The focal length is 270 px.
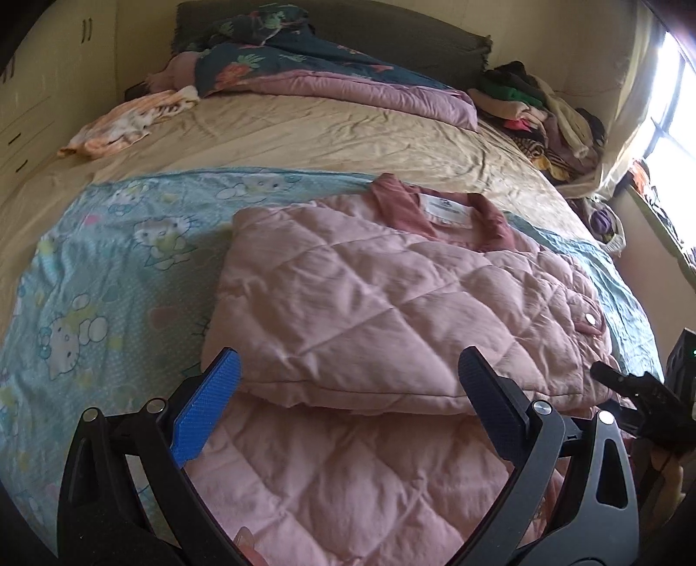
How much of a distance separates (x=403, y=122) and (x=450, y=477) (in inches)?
37.36

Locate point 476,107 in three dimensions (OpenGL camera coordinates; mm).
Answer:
(864, 1132, -1379)

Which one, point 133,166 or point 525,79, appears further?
point 525,79

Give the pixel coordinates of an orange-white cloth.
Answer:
(126,122)

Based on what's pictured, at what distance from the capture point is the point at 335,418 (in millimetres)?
170

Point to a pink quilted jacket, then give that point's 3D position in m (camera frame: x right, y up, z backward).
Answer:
(392, 305), at (0.031, -0.020, -0.185)

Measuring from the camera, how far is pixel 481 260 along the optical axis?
23.8 centimetres

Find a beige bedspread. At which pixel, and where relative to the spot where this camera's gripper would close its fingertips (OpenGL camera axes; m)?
[305, 135], offset (-0.098, 0.364, -0.428)

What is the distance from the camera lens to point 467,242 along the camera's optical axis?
0.35 m

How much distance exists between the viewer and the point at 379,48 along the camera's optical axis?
1200 mm

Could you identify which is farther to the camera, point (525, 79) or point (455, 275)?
point (525, 79)

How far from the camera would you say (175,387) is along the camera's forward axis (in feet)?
0.58

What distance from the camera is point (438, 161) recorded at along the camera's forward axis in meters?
0.60

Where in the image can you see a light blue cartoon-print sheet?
[109,270]

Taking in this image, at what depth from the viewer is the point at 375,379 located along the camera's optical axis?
14.9 cm

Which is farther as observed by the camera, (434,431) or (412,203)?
(412,203)

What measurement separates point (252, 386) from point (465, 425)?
16.6cm

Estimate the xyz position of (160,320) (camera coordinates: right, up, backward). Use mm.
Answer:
(-184, -43, -215)

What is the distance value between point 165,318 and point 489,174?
78.3cm

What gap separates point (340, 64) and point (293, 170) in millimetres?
836

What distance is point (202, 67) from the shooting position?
2.402 feet
